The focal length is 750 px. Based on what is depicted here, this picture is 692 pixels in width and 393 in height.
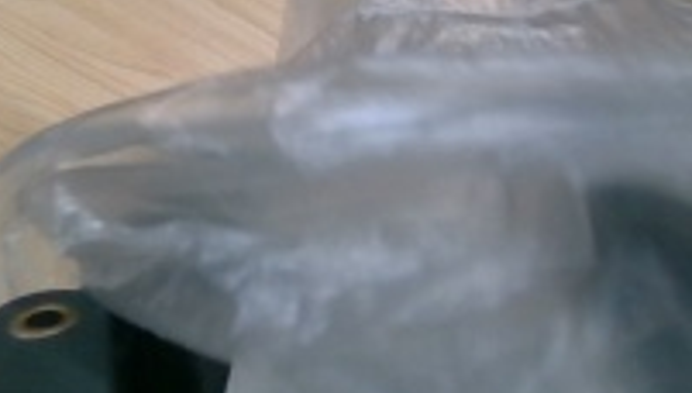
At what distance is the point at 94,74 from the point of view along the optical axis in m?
0.39

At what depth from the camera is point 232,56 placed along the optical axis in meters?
0.39

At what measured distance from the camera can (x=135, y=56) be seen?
15.48 inches

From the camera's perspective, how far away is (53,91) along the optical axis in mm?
382

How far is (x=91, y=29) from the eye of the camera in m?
0.41

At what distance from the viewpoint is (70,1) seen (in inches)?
16.70

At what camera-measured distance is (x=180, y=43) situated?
397mm

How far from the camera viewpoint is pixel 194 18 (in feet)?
1.34
